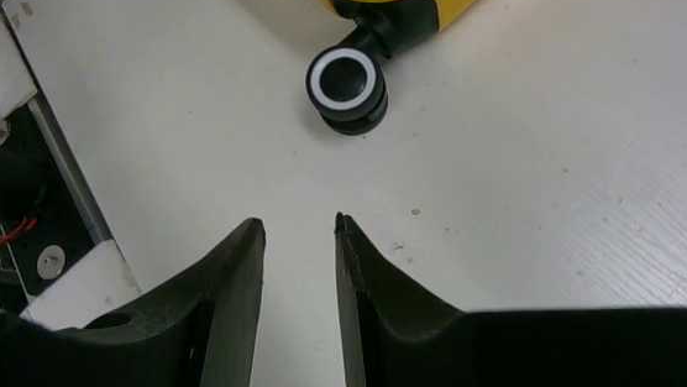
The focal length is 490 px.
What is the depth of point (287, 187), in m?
0.377
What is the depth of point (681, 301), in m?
0.271
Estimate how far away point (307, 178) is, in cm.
37.4
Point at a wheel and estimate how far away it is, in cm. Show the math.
Pixel: (345, 80)
Endpoints: (325, 52), (374, 126)
Apparent size = √((374 − 325)² + (126 − 52)²) = 89 px
Actual size ≈ 6.4 cm
Distance from the camera = focal length × actual size ÷ apparent size = 490 × 6.4 ÷ 89 = 35.2 cm
